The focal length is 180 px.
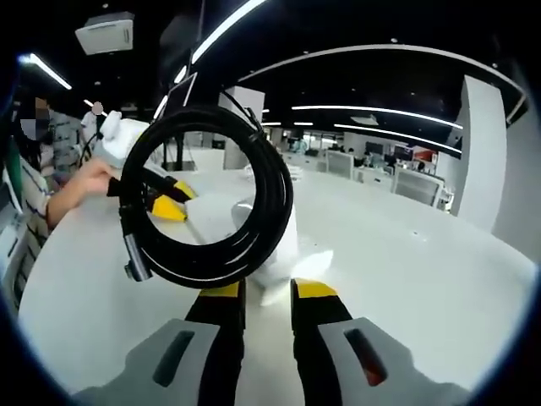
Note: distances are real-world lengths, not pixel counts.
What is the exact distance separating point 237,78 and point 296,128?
235.2 cm

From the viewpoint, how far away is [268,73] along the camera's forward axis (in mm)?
3498

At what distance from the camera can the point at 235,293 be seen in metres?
0.086

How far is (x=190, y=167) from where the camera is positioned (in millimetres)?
1950

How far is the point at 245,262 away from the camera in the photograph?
8.4 cm

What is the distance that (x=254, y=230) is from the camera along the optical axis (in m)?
0.088

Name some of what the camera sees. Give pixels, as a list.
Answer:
- black coiled cable (202, 196)

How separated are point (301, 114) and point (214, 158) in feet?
12.969

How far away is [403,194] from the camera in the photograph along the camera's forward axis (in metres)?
1.138

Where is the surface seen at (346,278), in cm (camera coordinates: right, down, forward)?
(8.1, 8.0, 16.5)

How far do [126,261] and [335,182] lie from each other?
76.8cm

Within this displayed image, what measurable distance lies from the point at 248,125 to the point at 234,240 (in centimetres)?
5.8

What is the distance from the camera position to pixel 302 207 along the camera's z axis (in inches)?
14.27

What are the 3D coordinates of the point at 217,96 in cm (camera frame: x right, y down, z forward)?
(-161.8, -335.4, 478.4)

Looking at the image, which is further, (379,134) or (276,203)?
(379,134)

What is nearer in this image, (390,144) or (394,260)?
(394,260)

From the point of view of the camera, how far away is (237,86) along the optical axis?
4.206 metres

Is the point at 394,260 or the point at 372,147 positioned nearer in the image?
the point at 394,260
